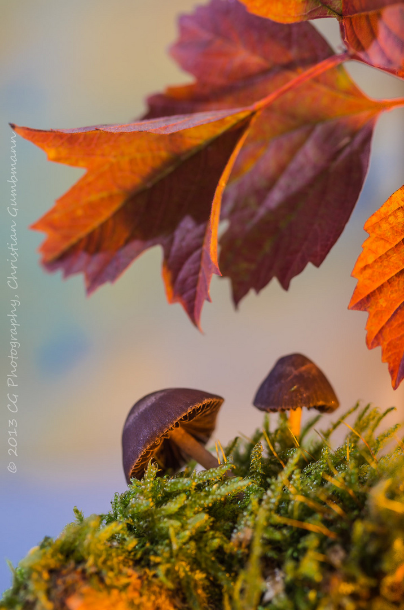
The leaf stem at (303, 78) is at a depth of one hundred five millimetres.
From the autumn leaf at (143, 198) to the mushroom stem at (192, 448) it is forty-seven millimetres.
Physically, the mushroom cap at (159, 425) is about nineteen millimetres in length.
